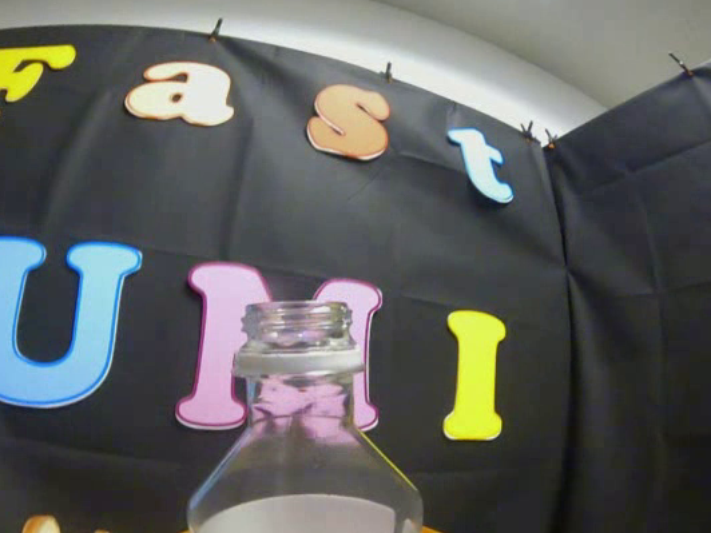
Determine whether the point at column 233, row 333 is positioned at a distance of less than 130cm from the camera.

yep

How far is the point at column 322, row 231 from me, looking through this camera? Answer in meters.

0.796m

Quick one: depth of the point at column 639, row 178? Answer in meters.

1.052m

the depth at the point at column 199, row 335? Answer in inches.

24.3in

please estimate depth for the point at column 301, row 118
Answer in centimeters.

89.8cm

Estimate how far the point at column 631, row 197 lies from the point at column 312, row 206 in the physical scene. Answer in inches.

35.8in

